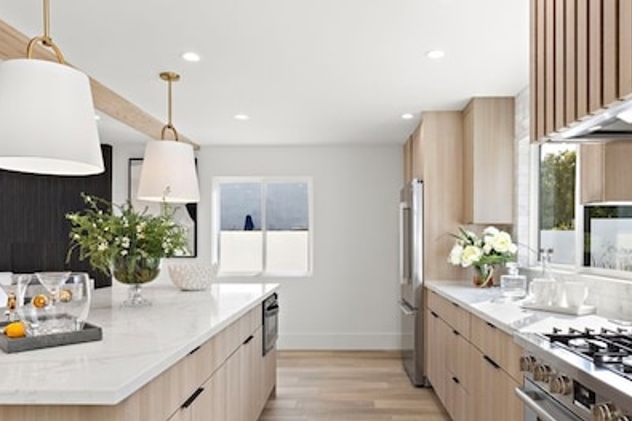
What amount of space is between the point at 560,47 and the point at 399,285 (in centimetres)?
436

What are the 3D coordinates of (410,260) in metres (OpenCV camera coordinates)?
(0.88, 0.47, 4.76)

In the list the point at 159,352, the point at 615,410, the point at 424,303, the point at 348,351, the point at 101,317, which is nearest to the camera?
the point at 615,410

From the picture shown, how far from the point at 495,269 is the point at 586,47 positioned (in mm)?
2599

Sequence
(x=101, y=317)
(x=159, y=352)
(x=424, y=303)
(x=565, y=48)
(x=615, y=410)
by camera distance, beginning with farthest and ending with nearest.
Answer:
(x=424, y=303), (x=101, y=317), (x=565, y=48), (x=159, y=352), (x=615, y=410)

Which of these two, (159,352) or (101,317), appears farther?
(101,317)

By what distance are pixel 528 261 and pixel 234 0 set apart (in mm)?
2787

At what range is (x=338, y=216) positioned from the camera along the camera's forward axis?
6327 millimetres

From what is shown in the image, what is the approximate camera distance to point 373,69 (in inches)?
144

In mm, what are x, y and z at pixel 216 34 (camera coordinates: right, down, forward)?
(-565, -1005, 3115)

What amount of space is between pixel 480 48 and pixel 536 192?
141 cm

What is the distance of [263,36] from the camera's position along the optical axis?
312 centimetres

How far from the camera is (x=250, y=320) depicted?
3.14 m

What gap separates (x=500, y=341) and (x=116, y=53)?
2.89 meters

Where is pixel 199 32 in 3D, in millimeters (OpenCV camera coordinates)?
(-662, -1008, 3102)

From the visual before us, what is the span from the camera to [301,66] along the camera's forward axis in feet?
11.9

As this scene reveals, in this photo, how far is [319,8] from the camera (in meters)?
2.75

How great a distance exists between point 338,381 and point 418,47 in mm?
2968

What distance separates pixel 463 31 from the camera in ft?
9.77

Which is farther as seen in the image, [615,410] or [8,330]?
[8,330]

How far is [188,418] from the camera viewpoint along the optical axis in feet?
5.95

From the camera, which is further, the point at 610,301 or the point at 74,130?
the point at 610,301

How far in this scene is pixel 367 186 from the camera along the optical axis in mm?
6344
